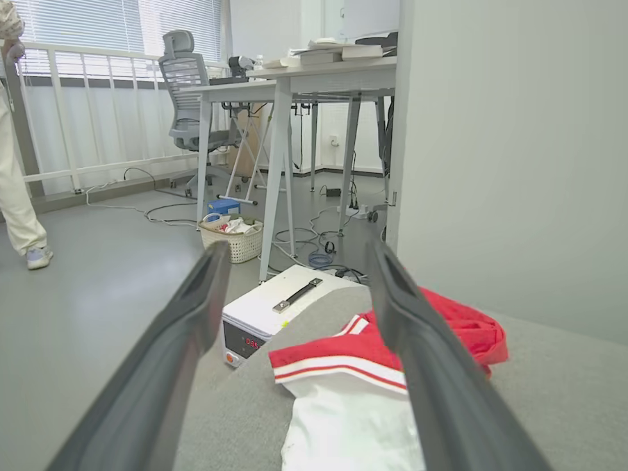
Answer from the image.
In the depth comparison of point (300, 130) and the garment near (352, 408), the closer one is the garment near (352, 408).
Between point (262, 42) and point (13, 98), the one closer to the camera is point (13, 98).
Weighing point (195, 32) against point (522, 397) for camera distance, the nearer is point (522, 397).
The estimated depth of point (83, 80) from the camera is 2.4 m.
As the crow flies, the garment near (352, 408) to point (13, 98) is 2.9 m.
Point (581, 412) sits 0.3 m from the camera.
